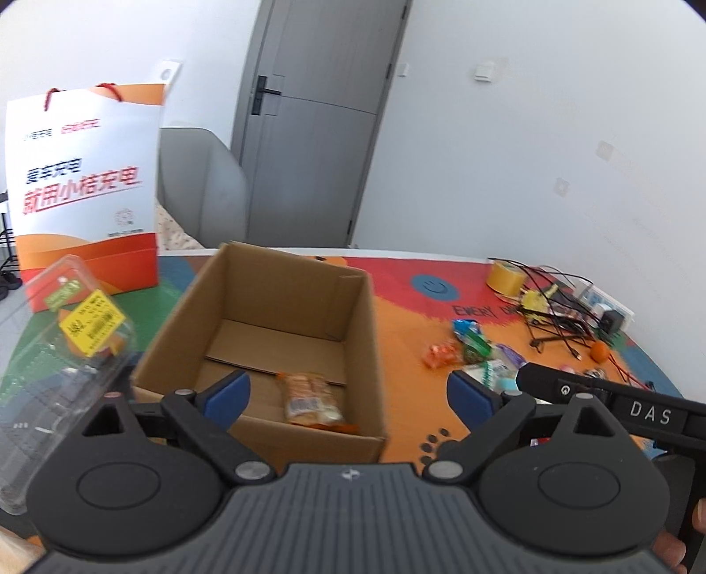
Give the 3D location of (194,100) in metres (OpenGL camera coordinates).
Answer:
(-0.826, 1.043, -1.390)

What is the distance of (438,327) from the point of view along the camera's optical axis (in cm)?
46.5

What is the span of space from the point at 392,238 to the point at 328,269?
4.942 ft

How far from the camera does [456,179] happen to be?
1295 mm

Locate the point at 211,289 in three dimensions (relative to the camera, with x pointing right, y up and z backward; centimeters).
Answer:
(-13.0, 0.6, -29.1)

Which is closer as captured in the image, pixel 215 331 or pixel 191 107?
pixel 215 331

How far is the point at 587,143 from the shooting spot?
2.348 feet

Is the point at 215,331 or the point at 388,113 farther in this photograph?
the point at 388,113

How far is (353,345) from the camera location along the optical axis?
32.3 cm

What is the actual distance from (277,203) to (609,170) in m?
1.744

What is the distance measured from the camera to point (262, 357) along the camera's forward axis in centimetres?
32.6

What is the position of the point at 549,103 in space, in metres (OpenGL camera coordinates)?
(0.673, 0.646, -0.810)

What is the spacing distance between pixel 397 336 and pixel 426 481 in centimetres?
37.2

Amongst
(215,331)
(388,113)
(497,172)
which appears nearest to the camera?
(215,331)

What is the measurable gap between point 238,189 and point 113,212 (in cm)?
60.2

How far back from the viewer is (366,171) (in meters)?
2.019

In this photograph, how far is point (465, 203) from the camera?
125.7 centimetres

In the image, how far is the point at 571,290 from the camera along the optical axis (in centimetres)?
77.0

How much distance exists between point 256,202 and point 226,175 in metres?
1.070

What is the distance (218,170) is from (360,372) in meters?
0.806

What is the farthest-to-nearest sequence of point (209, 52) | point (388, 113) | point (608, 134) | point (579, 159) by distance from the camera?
point (388, 113), point (209, 52), point (579, 159), point (608, 134)

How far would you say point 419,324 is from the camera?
18.24 inches

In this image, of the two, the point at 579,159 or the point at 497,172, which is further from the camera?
the point at 497,172
